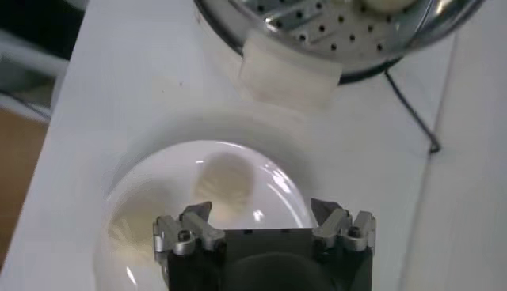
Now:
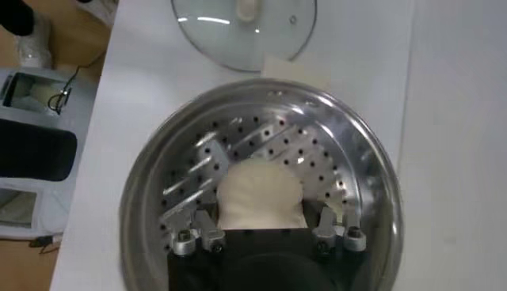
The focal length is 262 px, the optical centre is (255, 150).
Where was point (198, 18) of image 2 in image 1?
out of view
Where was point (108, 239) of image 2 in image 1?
[132, 32]
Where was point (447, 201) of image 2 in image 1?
out of view
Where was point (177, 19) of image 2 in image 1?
out of view
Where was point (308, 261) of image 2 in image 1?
on the gripper
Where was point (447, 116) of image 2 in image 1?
out of view
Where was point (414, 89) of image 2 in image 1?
out of view
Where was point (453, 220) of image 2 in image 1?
out of view
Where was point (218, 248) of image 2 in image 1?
on the gripper
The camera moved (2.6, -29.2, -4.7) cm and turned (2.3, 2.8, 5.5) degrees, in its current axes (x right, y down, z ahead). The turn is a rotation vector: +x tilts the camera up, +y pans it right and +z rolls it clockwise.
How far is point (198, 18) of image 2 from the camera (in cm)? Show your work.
In image 1: out of view, so can't triangulate
Estimated depth ~ 48.7 cm
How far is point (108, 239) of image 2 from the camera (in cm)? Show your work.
In image 1: (132, 32)
Lens distortion: small
Without the rotation = (132, 32) rotated by (-2.3, -2.8, -5.5) degrees = (108, 55)
Disparity in y = 55 - 239 = -184 px
Pixels from centre = 55 - 150 = -95 px
Depth = (focal length * move down - pixels from centre * move ahead) / disparity = (262 * (-29.2) - (-95) * (-4.7)) / (-184) = (-7650.4 - 446.5) / (-184) = -8096.9 / (-184) = 44.0 cm
